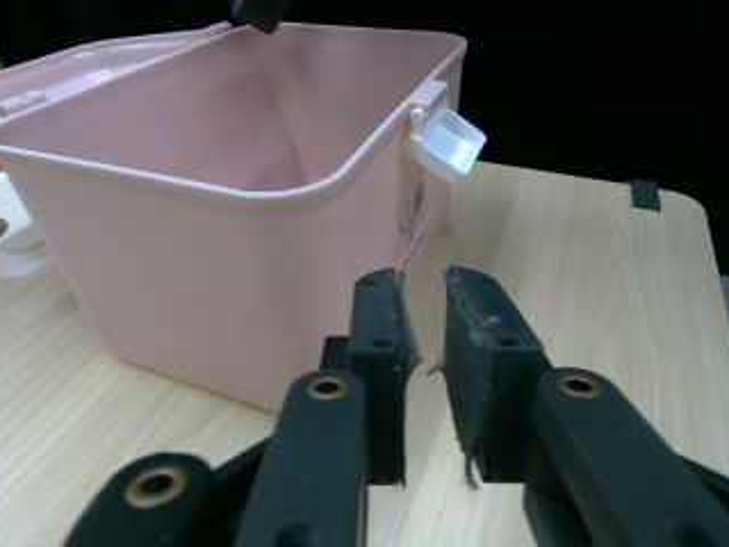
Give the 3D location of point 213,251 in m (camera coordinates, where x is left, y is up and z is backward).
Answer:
(0.054, 0.008, -0.180)

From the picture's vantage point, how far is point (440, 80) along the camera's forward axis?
0.802 ft

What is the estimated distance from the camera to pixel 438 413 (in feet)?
0.787

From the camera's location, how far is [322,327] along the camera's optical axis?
199 millimetres

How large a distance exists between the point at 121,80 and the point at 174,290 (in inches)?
5.02

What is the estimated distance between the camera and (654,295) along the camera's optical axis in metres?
0.302

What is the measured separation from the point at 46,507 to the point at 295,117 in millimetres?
286

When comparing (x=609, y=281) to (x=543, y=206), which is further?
(x=543, y=206)

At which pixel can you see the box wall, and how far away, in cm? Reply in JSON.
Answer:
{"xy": [208, 260], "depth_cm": 18.5}

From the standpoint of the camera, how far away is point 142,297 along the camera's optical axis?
0.221 meters

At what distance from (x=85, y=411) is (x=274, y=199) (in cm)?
17.1

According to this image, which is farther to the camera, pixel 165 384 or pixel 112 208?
pixel 165 384

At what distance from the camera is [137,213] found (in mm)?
183

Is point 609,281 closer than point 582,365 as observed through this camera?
No

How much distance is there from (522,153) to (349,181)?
2.558 ft

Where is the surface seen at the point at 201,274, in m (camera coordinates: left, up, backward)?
(0.062, 0.000, -0.192)

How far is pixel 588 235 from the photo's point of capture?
1.161 ft

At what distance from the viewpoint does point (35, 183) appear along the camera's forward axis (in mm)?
198
